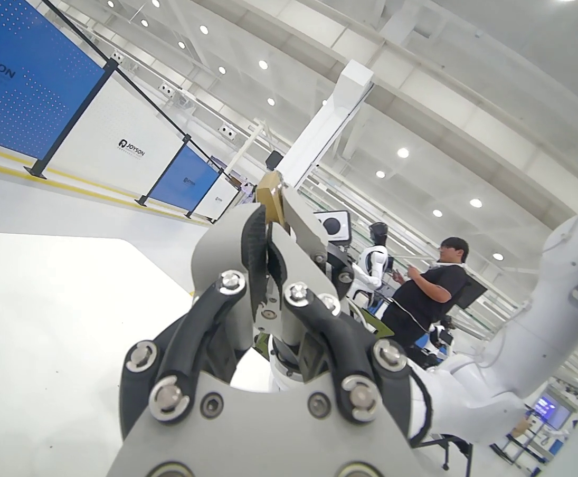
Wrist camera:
sensor-to-pixel (299,11) distance: 357.9 cm
sensor-to-pixel (160,273) distance: 64.1 cm
sensor-to-pixel (159,227) distance: 299.9 cm
sensor-to-pixel (160,315) distance: 48.9 cm
sensor-to-pixel (108,93) distance: 203.0 cm
